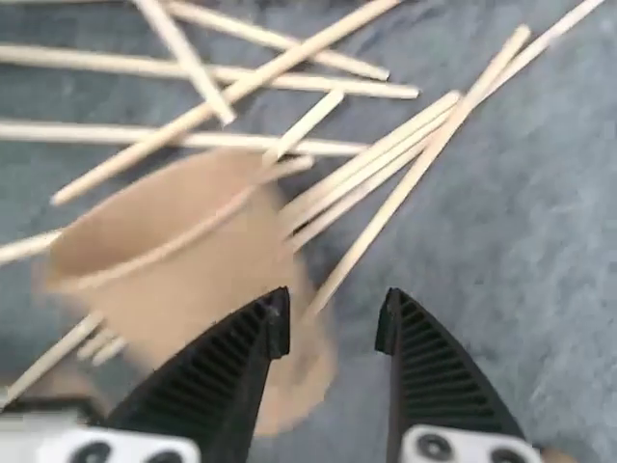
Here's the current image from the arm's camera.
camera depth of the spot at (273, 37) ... 17.7 cm
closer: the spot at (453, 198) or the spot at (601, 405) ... the spot at (453, 198)
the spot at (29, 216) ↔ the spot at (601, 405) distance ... 31.6 cm
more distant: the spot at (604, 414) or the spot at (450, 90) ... the spot at (604, 414)
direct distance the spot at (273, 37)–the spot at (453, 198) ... 11.0 cm
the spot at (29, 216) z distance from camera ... 17.3 cm
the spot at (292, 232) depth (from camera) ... 19.1 cm
